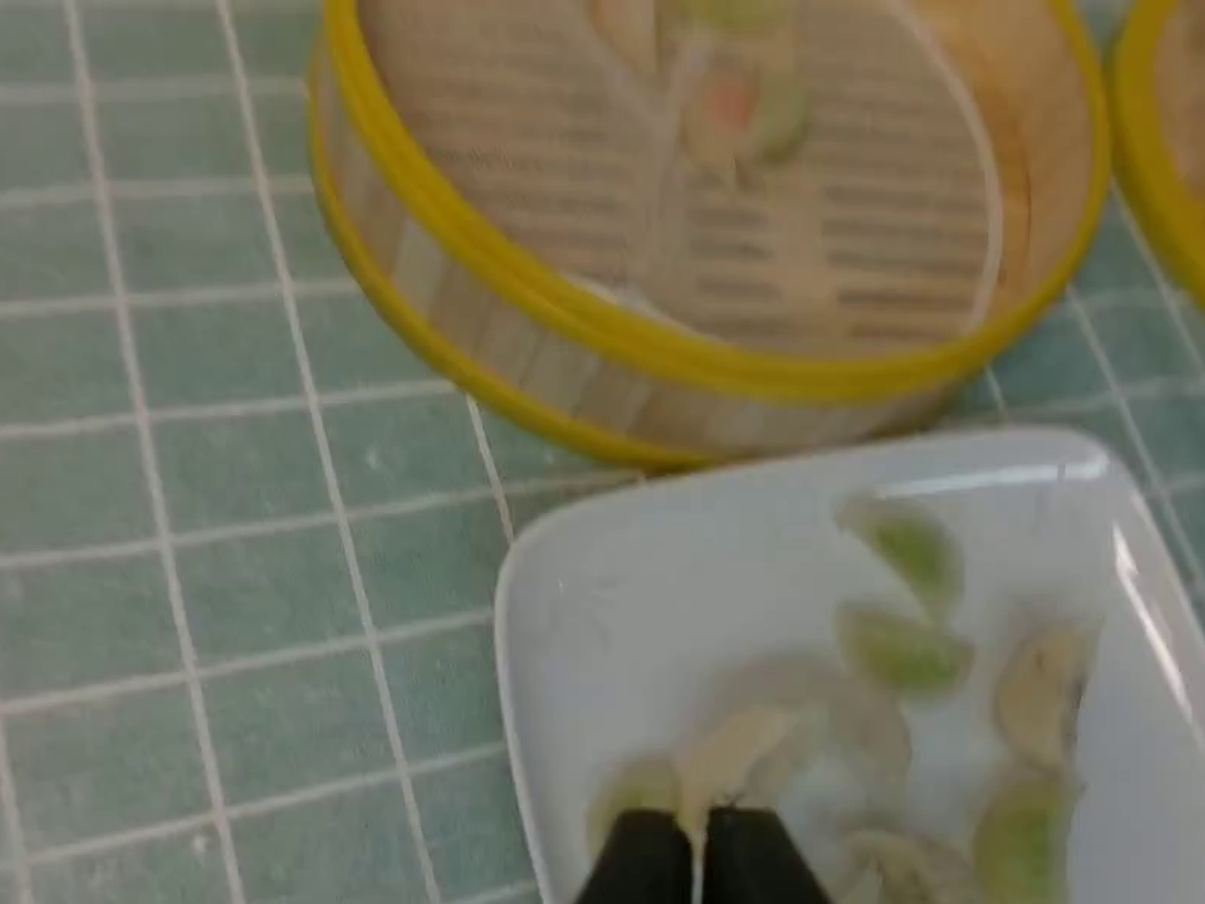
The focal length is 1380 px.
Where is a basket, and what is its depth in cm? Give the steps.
Location: (717, 284)
Edges: (332, 233), (1091, 233)
Size in pixels = 1091 − 332 = 759 px
Real size ≈ 25.9 cm
Distance = focal length × real size / size in pixels = 1380 × 25.9 / 759 = 47.1 cm
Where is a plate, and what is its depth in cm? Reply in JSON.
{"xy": [689, 574], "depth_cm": 42.4}
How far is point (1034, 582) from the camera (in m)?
0.466
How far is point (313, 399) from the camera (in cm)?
43.1
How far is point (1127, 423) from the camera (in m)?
0.527
